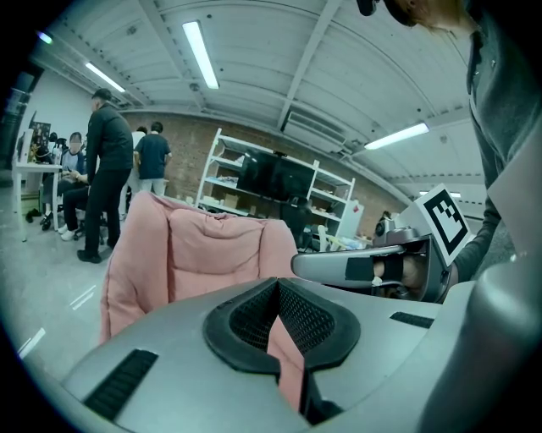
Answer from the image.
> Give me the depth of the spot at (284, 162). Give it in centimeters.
217.5 cm
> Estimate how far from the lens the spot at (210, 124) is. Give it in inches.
99.9 in
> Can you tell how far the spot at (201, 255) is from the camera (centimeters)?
37.9 cm
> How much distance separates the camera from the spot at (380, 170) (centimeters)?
306.0 cm
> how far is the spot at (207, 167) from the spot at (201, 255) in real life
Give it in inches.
87.9 in
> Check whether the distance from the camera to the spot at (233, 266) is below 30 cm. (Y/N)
N
